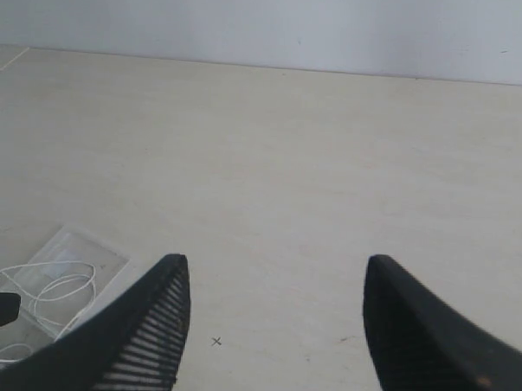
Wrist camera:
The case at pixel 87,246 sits 0.426 m from the gripper's fingertips.
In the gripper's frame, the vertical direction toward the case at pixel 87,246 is down.
